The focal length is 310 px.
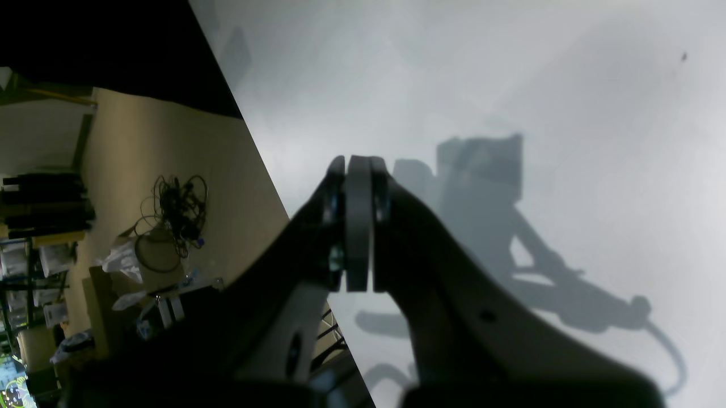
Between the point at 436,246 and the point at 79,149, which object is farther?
the point at 79,149

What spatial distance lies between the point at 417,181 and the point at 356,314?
0.106m

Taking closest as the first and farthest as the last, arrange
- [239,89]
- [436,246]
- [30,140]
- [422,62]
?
[436,246] → [422,62] → [239,89] → [30,140]

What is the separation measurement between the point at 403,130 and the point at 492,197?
65 mm

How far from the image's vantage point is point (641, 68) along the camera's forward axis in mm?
122

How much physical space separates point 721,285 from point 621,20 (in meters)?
0.110

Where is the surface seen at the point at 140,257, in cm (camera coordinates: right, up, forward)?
(-161.2, -38.4, 223.4)

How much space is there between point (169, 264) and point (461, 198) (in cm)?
262.7

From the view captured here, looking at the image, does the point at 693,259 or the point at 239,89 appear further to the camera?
the point at 239,89

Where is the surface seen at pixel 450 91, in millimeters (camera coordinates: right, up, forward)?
(47, 62, 169)

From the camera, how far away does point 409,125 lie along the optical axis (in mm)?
186

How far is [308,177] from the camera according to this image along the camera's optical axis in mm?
245

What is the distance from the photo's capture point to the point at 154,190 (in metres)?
2.485

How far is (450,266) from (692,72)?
130 millimetres

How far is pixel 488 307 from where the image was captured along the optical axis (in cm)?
5.8

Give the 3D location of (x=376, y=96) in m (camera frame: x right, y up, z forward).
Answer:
(0.008, 0.069, 0.198)

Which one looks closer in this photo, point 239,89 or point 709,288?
point 709,288

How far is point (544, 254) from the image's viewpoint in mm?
149

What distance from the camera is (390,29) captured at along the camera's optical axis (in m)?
0.188

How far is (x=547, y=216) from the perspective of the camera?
0.147 metres

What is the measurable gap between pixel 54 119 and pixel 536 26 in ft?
17.301

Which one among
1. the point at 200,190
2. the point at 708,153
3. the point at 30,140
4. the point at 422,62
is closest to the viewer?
the point at 708,153

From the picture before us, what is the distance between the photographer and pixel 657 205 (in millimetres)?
123
